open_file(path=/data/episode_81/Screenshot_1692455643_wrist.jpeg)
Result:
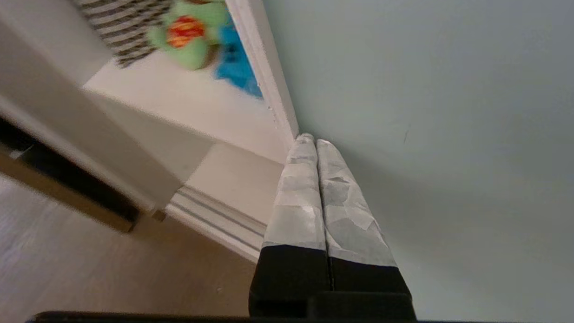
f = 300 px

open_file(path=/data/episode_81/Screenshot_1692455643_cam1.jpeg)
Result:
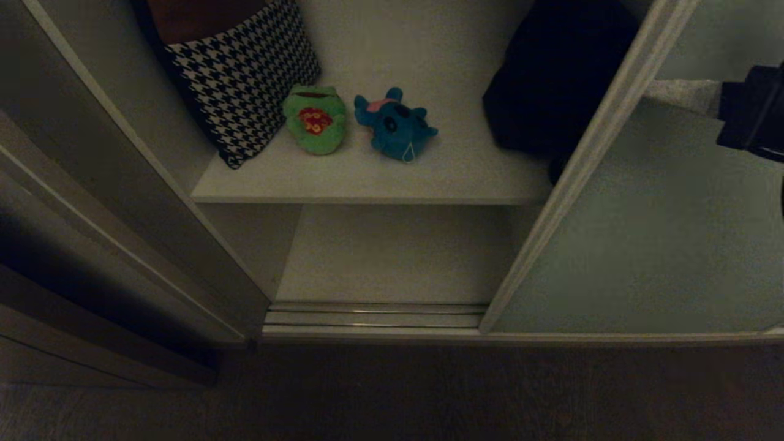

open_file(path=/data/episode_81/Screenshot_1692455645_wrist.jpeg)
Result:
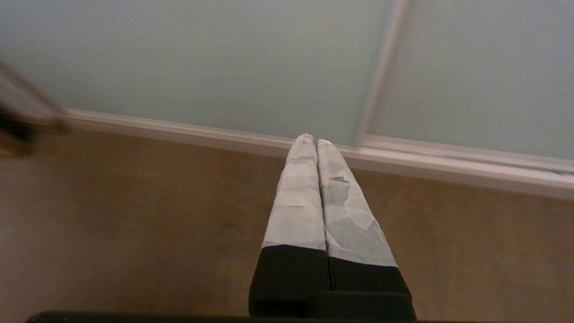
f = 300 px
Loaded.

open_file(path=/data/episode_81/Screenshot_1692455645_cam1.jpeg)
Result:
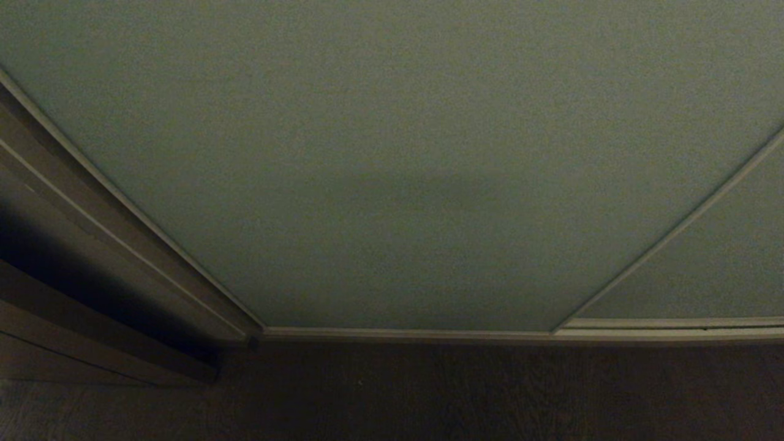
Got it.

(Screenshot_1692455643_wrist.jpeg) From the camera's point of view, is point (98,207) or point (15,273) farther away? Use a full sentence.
Of point (15,273) and point (98,207), the more remote from the camera is point (15,273).
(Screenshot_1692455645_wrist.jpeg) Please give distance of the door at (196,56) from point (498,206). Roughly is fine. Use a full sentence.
The distance from the door at (196,56) to point (498,206) is 82 centimetres.
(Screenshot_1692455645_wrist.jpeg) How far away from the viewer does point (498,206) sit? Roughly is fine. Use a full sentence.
Seen from the camera, point (498,206) lies at a depth of 78 centimetres.
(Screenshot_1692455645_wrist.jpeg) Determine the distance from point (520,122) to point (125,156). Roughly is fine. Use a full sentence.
Taking depth into account, point (520,122) and point (125,156) are 97 centimetres apart.
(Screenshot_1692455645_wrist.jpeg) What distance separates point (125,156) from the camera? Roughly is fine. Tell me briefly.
The range from the camera to point (125,156) is 89 centimetres.
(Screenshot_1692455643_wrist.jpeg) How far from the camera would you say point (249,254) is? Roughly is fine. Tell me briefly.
The scene depth at point (249,254) is 86 centimetres.
